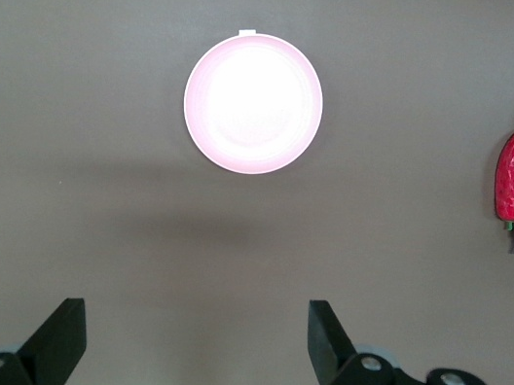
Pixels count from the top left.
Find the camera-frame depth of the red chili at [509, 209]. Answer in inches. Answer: 23.3
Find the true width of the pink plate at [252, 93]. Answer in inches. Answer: 7.8
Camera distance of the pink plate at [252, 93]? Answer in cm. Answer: 55.0
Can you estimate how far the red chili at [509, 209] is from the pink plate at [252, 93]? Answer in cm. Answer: 44.8
